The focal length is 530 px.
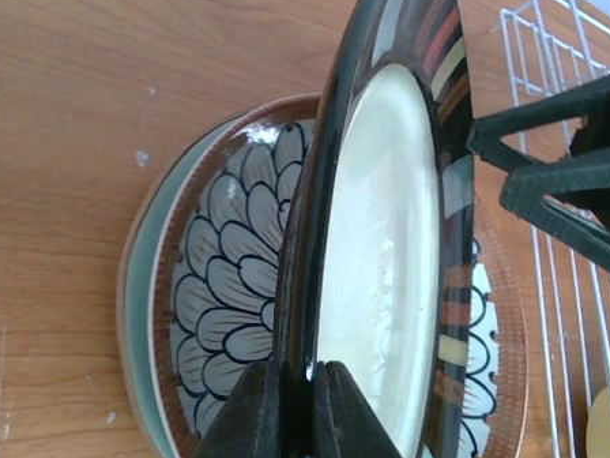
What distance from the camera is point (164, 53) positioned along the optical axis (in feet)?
0.827

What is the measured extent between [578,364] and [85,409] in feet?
1.132

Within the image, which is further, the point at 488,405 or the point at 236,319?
the point at 488,405

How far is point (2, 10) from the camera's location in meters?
0.210

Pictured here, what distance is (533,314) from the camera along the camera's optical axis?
14.96 inches

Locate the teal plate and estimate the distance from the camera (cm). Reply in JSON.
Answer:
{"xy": [134, 295], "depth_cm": 18.0}

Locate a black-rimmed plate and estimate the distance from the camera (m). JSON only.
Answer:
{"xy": [392, 211], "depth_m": 0.198}

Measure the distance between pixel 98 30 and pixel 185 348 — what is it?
14.8 cm

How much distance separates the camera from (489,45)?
0.437m

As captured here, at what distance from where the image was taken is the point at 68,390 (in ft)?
0.644

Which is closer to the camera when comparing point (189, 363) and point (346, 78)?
point (346, 78)

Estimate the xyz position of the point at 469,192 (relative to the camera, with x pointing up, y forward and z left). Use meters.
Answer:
(0.018, 0.263, -0.080)

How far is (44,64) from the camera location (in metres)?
0.217

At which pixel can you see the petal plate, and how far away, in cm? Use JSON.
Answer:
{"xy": [236, 267], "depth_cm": 22.7}

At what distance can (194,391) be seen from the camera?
0.632ft

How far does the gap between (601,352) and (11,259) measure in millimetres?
415

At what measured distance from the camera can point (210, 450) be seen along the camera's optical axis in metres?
0.064

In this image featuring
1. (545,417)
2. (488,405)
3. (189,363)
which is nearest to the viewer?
(189,363)

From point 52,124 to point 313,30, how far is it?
0.556 ft

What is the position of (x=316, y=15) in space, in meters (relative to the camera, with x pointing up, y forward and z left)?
(0.131, 0.321, -0.007)
